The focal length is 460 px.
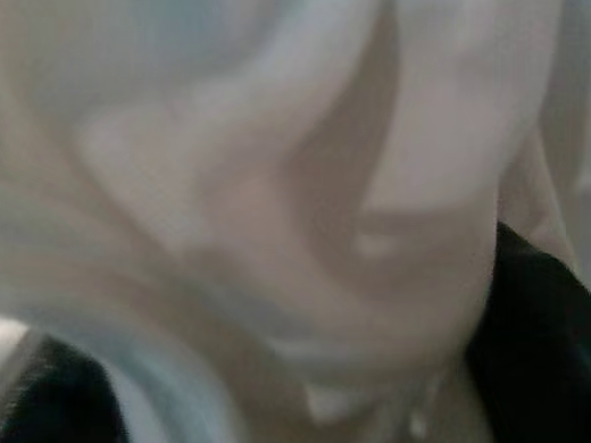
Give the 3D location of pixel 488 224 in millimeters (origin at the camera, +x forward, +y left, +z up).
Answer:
(66, -27, 0)

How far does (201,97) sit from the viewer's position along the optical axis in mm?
63

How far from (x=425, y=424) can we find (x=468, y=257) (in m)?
0.025

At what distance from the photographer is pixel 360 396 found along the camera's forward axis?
64mm

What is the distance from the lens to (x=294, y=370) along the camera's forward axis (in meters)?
0.063

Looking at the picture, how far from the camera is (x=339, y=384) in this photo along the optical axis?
63 millimetres

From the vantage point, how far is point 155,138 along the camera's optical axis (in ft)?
0.199

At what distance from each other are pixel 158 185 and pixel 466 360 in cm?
4.9

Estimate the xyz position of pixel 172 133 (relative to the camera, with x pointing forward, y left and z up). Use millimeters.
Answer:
(61, 17, 12)

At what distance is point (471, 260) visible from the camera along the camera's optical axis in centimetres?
6.4

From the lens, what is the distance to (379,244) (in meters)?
0.065

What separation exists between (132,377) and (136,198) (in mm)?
23

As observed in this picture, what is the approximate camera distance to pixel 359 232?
2.58 inches

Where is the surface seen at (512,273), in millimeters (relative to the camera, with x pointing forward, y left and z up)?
(67, -31, -7)

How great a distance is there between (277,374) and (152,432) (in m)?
0.017

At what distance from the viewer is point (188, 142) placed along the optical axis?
6.1 cm

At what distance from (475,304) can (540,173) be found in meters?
0.038
